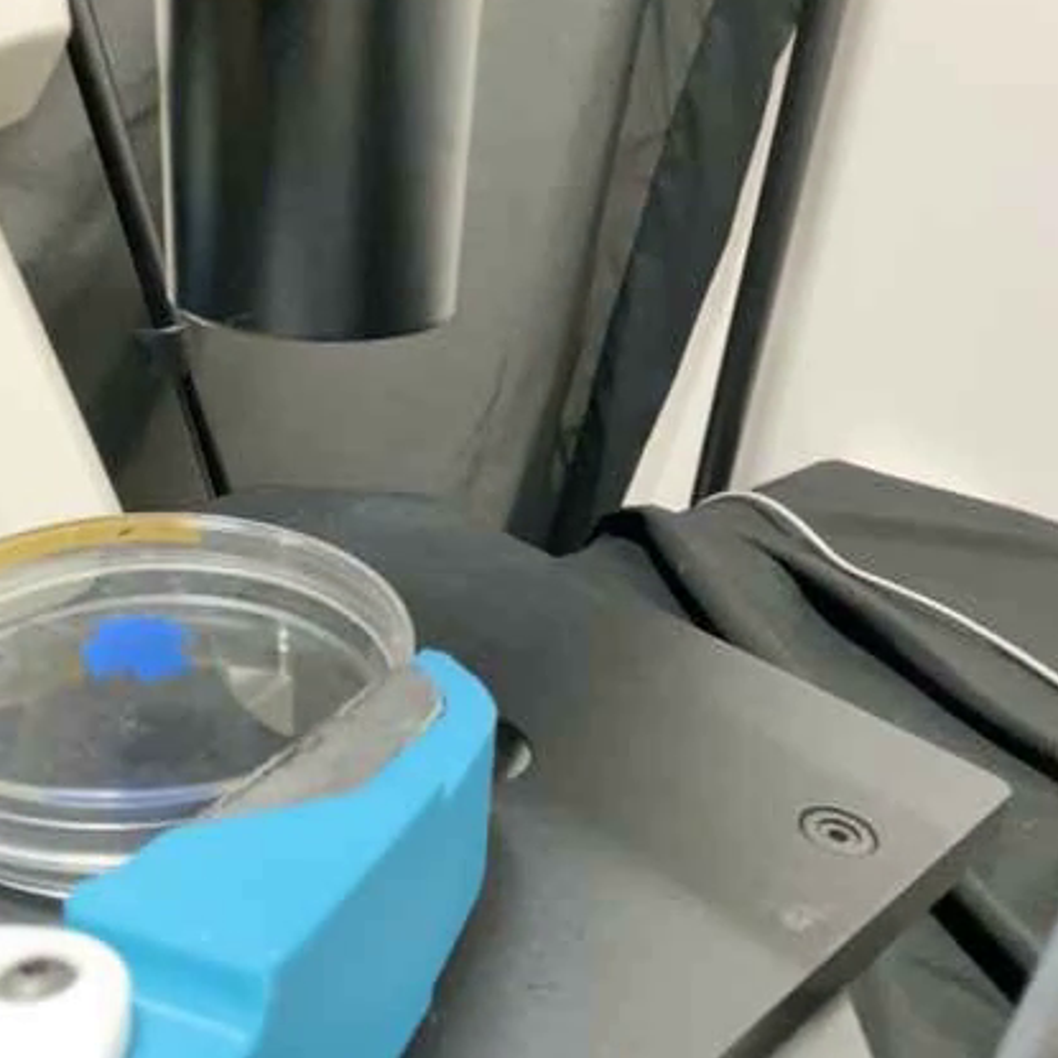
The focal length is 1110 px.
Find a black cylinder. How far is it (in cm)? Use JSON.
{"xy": [325, 166], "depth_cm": 14.8}
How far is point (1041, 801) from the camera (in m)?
0.49
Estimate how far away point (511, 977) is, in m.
0.16
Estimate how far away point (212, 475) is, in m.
0.62
